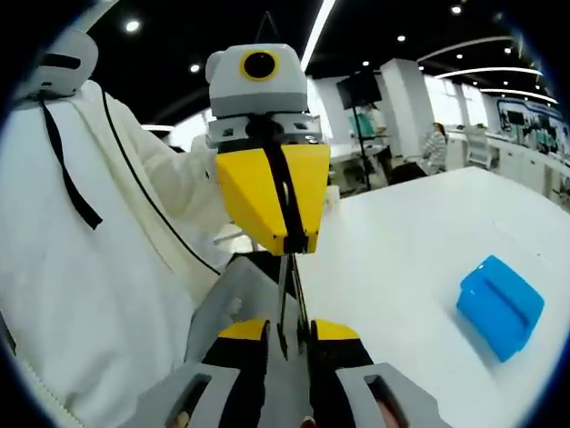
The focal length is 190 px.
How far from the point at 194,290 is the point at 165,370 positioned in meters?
0.114

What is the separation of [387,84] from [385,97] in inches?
20.31

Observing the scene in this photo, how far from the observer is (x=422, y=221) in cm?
44.7

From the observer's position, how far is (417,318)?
0.216 m

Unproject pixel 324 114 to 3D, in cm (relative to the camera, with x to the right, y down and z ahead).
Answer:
(90.6, -237.8, 404.6)

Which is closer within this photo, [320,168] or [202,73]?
[320,168]

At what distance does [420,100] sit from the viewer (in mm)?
2746

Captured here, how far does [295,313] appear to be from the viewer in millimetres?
309

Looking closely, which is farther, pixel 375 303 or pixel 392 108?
pixel 392 108

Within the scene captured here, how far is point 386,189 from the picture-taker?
72.5 cm

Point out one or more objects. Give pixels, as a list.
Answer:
- container (501,306)
- thin tweezers (283,291)

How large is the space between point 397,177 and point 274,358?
228.4 cm

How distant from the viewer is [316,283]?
377 mm

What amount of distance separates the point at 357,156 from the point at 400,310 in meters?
1.969

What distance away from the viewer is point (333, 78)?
3.712 m

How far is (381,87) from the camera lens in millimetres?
3546

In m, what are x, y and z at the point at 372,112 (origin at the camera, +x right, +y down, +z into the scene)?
(1.123, -1.352, 2.073)

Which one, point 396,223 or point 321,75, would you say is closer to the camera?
point 396,223
